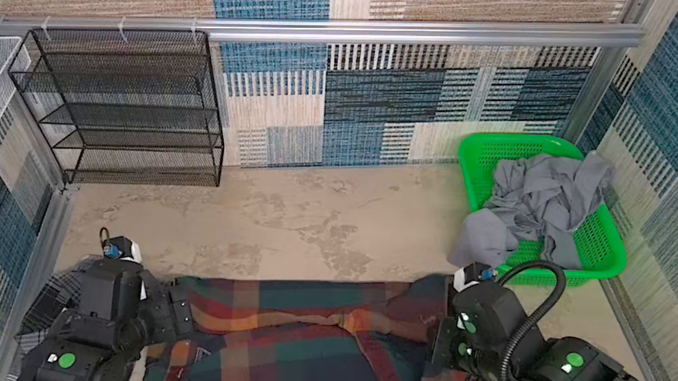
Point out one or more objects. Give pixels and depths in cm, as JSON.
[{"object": "black wire mesh shelf", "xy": [117, 106], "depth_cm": 113.0}]
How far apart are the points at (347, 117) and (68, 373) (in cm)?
85.0
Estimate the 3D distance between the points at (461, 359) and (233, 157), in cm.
75.2
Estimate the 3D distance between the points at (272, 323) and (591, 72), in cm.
83.4
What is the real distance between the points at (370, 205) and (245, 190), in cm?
28.9
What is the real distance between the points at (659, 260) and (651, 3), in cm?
46.4
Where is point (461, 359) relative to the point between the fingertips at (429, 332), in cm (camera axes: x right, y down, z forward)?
0.7, 0.7, -12.6
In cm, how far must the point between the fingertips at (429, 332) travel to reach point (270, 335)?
29.1
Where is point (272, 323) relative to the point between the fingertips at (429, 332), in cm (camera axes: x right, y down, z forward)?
-24.3, 1.8, 16.2
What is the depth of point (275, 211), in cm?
115.6
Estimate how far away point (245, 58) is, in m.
1.047
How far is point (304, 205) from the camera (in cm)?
117.5
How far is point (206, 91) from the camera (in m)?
0.996
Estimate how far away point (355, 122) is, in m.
1.181
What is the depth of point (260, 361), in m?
0.913
